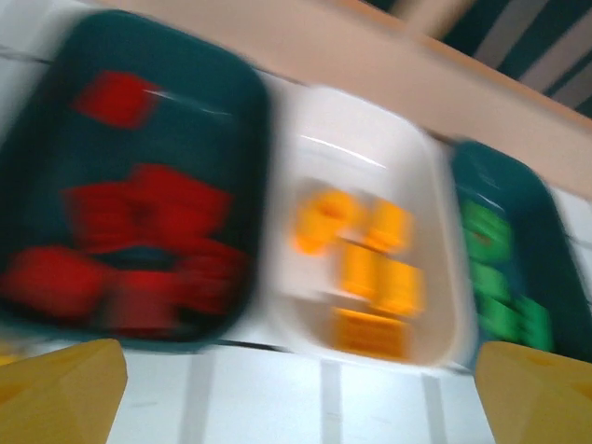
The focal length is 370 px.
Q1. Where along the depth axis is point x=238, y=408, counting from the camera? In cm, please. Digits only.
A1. 25

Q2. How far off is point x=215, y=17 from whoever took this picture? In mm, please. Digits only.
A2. 364

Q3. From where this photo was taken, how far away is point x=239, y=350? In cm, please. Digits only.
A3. 26

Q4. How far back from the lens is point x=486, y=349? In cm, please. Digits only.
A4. 9

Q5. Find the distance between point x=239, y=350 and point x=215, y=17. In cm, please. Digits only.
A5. 31

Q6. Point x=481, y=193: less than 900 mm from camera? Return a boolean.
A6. true

